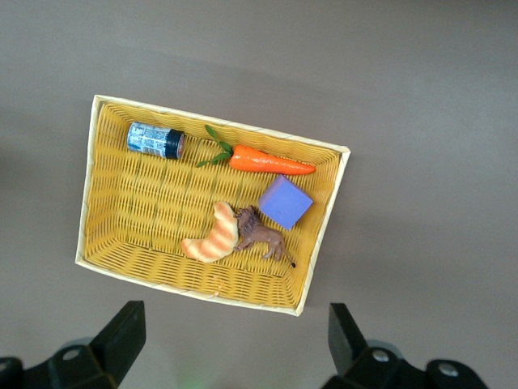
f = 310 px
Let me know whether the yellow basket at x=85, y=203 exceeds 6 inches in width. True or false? true
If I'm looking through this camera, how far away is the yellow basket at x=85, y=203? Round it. That's 0.50 metres.
